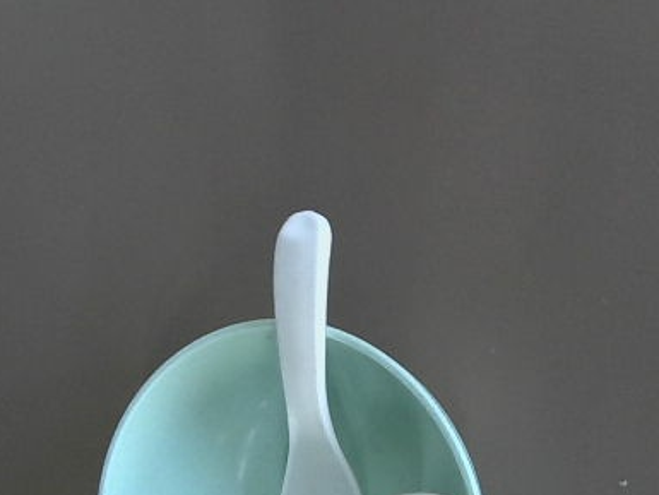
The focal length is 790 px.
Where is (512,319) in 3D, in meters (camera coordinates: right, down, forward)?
(0.066, 0.026, 0.282)

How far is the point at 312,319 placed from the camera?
24.4 cm

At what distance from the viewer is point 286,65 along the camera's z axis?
1.074ft

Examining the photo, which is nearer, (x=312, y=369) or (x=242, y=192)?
(x=312, y=369)

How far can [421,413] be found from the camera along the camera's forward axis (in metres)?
0.24

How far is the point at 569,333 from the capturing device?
27.4cm

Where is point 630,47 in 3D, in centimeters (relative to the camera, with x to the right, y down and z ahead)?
(10.6, -7.0, 27.7)

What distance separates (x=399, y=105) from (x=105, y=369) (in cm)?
16.9

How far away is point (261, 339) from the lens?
0.26 metres

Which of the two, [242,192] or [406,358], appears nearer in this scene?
[406,358]

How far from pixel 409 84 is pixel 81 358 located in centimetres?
18.5

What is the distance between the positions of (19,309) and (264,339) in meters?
0.16

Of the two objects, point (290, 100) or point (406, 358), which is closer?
point (406, 358)

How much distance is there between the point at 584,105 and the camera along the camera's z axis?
0.28m

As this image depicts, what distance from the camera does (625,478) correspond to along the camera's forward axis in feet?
0.86

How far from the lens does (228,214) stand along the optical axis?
1.082 ft

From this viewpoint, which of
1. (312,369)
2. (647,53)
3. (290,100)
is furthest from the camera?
(290,100)

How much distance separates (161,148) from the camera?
34.6cm

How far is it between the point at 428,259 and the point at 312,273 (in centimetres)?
6.8

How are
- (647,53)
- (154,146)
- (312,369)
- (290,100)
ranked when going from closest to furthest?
1. (312,369)
2. (647,53)
3. (290,100)
4. (154,146)

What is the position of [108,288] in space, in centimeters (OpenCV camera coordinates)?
(-9.7, 1.8, 34.9)

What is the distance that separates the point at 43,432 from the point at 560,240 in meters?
0.24

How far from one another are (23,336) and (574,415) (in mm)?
243
